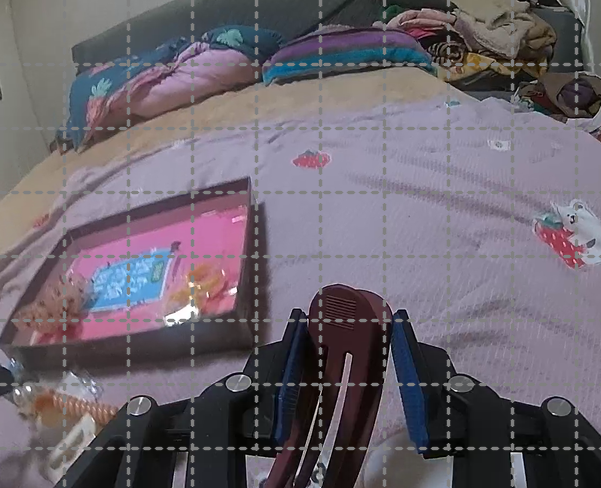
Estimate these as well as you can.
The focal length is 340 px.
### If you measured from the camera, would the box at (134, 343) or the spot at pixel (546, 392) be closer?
The spot at pixel (546, 392)

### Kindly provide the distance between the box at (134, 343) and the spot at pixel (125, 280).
13.3 centimeters

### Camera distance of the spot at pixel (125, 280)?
33.8 centimeters

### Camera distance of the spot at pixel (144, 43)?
172.1 centimeters

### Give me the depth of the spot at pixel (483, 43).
121.6 centimeters

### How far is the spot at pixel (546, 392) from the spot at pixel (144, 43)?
241.0 centimeters

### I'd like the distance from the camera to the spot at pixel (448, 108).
56.0 centimeters

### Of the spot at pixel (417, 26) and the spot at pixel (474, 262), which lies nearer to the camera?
The spot at pixel (474, 262)

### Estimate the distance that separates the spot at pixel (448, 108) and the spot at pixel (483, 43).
112.1 centimeters

